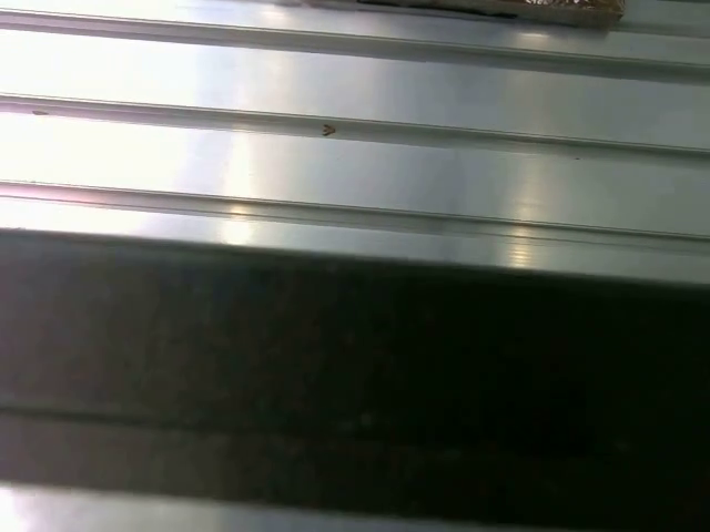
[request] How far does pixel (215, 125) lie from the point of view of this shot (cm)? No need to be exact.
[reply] 20 cm
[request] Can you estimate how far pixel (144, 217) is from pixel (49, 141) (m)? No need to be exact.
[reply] 0.06 m
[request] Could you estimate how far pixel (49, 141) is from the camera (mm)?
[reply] 196 mm
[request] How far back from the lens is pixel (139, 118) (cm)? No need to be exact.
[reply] 20 cm
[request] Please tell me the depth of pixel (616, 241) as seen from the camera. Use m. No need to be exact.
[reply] 0.19 m
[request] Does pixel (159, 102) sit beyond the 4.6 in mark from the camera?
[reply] Yep
